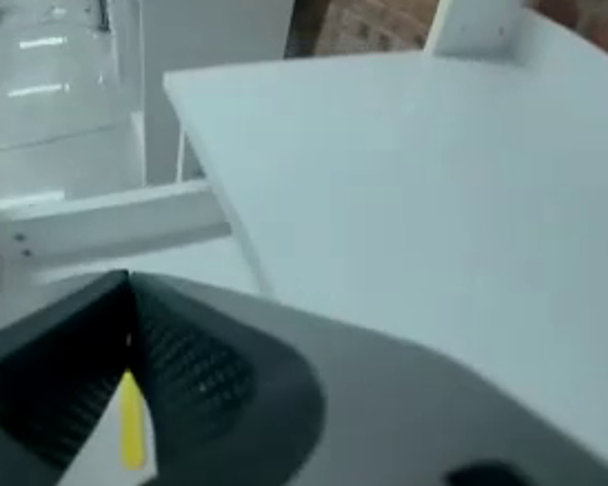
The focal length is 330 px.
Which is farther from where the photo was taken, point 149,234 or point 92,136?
point 92,136

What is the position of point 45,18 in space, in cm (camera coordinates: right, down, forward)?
(-185.6, -164.0, 162.2)

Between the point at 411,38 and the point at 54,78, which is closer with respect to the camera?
the point at 411,38

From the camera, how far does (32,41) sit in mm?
1418

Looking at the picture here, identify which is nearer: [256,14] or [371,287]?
[371,287]

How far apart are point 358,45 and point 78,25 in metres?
2.109

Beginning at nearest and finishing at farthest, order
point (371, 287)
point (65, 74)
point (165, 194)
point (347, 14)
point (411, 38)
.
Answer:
point (371, 287) → point (165, 194) → point (411, 38) → point (347, 14) → point (65, 74)

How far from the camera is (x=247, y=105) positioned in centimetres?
26.6

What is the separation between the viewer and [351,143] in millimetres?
273

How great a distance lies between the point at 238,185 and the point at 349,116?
0.134 m

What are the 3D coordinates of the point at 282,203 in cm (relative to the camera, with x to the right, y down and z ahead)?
(-1.2, -2.4, 21.9)

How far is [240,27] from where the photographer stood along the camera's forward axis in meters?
0.810

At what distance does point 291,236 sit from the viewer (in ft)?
0.680

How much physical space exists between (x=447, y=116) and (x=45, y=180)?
1.283 m

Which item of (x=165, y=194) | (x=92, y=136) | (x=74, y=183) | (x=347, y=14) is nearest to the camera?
(x=165, y=194)

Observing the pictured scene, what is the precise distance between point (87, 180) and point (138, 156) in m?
0.248

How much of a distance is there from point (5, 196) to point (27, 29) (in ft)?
5.504

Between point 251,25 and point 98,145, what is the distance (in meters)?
0.846

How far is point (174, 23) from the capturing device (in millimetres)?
688

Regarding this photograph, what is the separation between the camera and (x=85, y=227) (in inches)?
12.20

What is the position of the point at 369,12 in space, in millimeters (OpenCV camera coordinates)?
(224, -573, 814)

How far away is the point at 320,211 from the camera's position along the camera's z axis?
22.5 centimetres

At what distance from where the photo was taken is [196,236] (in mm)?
390
